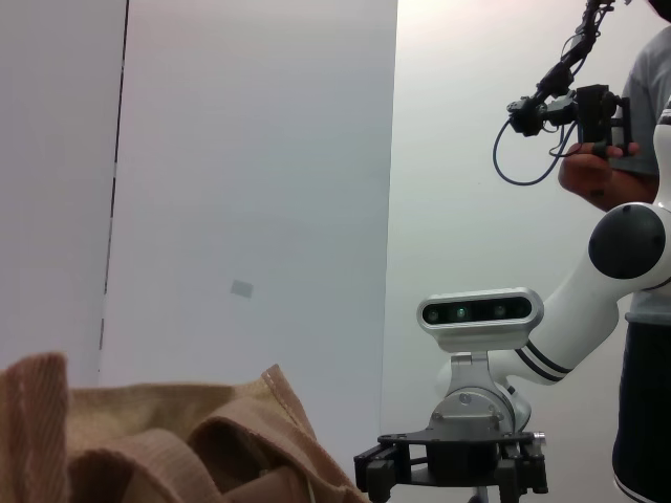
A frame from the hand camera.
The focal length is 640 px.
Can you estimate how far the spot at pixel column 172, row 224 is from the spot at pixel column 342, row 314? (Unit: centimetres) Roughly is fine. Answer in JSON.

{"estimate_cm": 28}

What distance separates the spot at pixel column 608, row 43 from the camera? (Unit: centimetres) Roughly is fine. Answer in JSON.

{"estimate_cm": 182}

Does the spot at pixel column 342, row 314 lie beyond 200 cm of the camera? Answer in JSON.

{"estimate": false}

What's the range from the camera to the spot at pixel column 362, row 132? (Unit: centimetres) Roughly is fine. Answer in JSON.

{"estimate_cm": 91}

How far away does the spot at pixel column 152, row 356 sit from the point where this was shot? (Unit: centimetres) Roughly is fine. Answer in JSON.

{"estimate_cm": 93}

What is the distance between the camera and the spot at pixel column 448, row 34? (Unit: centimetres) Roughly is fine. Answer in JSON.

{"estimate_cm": 189}

